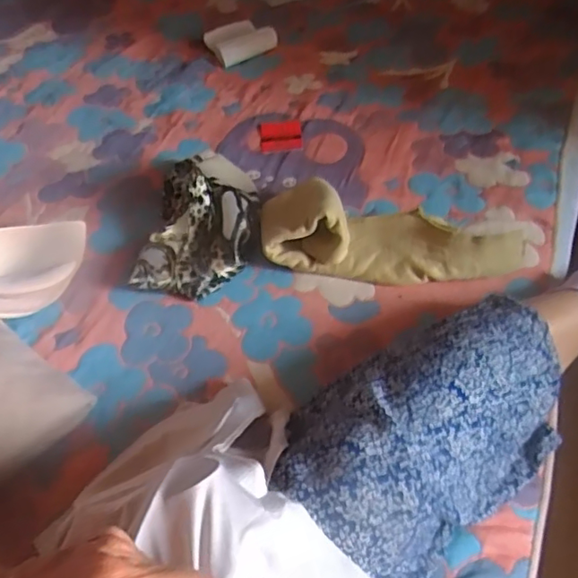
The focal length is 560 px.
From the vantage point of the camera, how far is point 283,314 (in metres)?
0.609

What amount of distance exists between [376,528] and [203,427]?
16.4 centimetres

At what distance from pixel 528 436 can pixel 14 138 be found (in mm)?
815

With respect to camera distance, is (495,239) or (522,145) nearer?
(495,239)

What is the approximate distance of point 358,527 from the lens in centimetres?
35.2

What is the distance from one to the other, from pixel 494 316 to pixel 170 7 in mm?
949

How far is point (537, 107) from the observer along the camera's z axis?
2.706ft

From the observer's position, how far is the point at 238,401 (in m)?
0.474

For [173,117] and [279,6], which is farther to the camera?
[279,6]

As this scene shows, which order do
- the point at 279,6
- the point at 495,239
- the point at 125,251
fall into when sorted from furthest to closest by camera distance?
the point at 279,6
the point at 125,251
the point at 495,239

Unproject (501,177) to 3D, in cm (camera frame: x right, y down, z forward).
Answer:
(27.3, -14.3, 72.8)

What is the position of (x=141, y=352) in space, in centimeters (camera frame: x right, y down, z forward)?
(-15.3, 6.6, 58.5)

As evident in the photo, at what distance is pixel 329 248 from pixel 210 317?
0.149 meters

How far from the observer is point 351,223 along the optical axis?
662mm

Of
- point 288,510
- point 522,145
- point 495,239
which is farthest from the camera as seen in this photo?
point 522,145

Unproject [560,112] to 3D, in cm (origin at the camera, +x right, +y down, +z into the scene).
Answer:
(38.7, -25.2, 80.7)

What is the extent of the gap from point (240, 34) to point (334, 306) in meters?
0.640

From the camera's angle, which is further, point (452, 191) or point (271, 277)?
point (452, 191)

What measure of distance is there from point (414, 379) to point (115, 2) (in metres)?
1.057

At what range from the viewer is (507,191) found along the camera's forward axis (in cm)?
70.8

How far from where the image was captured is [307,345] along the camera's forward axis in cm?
58.0

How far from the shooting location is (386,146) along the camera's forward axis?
791 millimetres

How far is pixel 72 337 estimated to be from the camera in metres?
0.596
